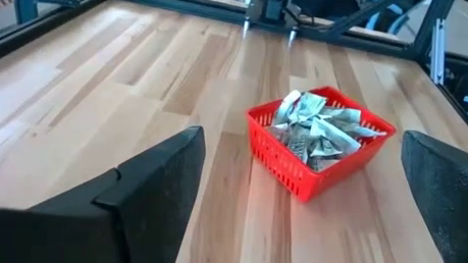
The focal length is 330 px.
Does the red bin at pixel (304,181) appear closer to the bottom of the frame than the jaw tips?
yes
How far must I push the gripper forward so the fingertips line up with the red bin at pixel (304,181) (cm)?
17.2
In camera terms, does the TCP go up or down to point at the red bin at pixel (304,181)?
down
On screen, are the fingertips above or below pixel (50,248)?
above
